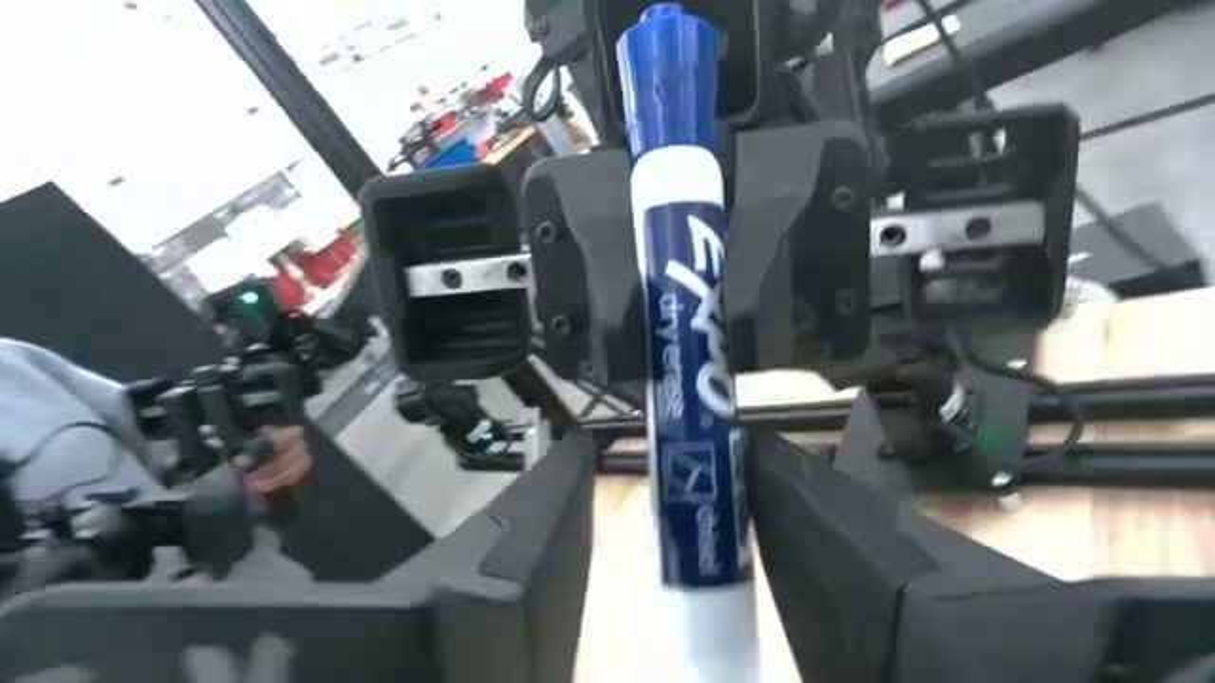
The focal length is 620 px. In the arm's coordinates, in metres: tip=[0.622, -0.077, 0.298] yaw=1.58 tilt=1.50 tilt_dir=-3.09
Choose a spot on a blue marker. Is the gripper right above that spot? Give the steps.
Blue marker: pixel (669, 46)
Going straight down, the gripper lands at: (668, 448)
Gap right in the picture: about 0.031 m
Gap up in the picture: about 0.033 m
Picture right, in the arm's axes = (cos(yaw), sin(yaw)) = (cos(1.58), sin(1.58)) = (-0.009, 1.000)
Picture up, in the arm's axes = (-sin(yaw), cos(yaw)) = (-1.000, -0.009)
Move = gap right * picture right + gap up * picture up = 0.031 * (-0.009, 1.000) + 0.033 * (-1.000, -0.009) = (-0.033, 0.031) m
New position = tip + move = (0.622, -0.077) + (-0.033, 0.031) = (0.589, -0.046) m
Distance to move = sqrt((-0.033)^2 + 0.031^2) = 0.045 m
Lined up (within 0.02 m)? 0.045 >= 0.02, so no
